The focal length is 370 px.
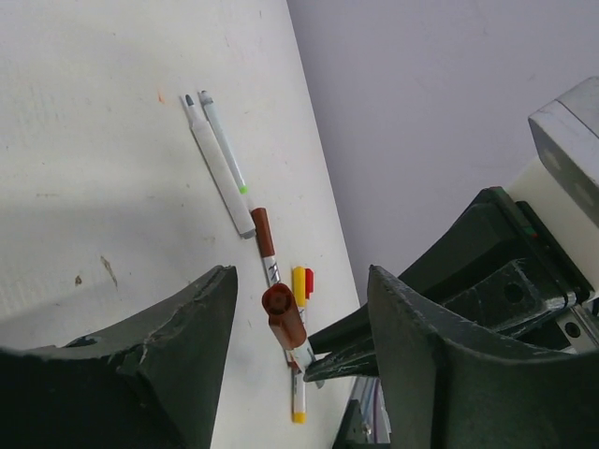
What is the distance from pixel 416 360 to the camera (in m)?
0.08

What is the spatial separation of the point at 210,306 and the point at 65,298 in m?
0.08

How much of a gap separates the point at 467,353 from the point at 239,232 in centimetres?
23.8

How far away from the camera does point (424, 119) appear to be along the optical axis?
60.2 cm

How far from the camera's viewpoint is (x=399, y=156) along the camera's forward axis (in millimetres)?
622

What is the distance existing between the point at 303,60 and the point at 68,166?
575mm

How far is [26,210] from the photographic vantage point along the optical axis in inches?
5.36

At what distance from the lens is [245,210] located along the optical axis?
0.28 meters

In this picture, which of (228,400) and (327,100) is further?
(327,100)

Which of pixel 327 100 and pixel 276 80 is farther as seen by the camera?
pixel 327 100

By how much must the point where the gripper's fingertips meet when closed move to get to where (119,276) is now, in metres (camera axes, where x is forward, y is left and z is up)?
(0.021, 0.084, -0.004)

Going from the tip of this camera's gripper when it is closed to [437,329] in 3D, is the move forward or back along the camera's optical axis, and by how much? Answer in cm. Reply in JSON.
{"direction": "back", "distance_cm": 6.8}

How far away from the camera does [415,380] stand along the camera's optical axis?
3.16 inches

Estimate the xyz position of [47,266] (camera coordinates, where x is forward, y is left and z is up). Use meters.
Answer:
(0.139, 0.097, -0.014)

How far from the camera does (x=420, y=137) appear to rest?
60.8 cm

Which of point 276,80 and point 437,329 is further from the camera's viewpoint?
point 276,80

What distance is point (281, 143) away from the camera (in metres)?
0.43

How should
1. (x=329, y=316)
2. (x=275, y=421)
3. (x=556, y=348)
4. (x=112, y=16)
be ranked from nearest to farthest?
(x=556, y=348)
(x=112, y=16)
(x=275, y=421)
(x=329, y=316)

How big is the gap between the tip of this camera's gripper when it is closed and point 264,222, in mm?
168

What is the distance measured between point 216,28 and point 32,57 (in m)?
0.21

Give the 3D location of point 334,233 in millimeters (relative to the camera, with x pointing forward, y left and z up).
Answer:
(569, -54, -8)

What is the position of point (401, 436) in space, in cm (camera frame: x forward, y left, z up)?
(9.1, -2.6, -5.2)

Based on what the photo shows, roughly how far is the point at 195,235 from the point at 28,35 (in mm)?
126

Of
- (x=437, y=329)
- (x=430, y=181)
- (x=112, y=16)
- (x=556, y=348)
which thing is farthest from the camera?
(x=430, y=181)

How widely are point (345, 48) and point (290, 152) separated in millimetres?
293

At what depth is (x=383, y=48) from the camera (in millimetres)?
611

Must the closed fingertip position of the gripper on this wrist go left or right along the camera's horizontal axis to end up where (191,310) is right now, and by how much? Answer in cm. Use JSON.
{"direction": "left", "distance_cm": 2.8}
